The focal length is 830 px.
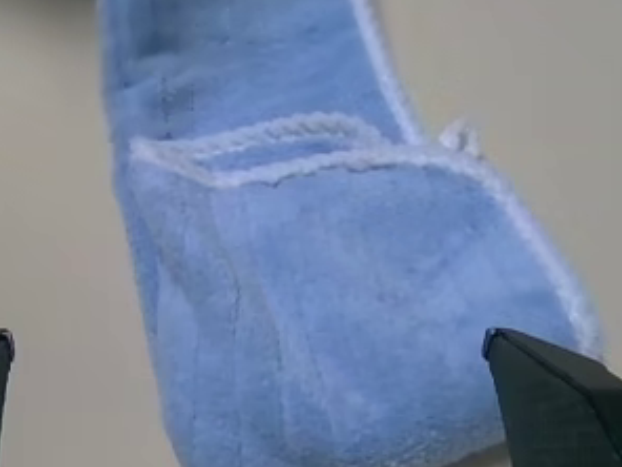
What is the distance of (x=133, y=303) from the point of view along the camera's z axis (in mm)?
284

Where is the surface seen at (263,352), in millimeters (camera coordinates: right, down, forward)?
(-14, 35, 243)

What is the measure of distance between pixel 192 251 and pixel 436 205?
0.08 meters

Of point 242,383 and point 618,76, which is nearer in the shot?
point 242,383

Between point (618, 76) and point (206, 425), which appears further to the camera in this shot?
point (618, 76)

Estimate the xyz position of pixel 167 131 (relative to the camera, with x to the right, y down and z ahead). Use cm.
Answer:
(-5.2, -3.6, 29.8)

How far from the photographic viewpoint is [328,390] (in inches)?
9.27

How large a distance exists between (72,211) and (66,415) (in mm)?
82

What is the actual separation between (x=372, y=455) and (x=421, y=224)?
0.08 m

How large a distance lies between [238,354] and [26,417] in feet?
0.26

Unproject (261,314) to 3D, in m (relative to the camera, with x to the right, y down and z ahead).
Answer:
(-0.015, 0.025, 0.251)

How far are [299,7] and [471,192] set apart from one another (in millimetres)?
99

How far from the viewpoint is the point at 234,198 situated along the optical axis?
0.28 metres

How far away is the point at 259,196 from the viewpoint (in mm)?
276

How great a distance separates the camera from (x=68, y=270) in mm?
291

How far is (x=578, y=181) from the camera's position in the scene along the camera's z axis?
297mm

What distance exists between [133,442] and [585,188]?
17.2 cm

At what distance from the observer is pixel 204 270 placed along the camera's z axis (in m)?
0.26

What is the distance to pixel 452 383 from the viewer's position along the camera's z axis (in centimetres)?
23.9

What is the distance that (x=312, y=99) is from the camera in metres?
0.30
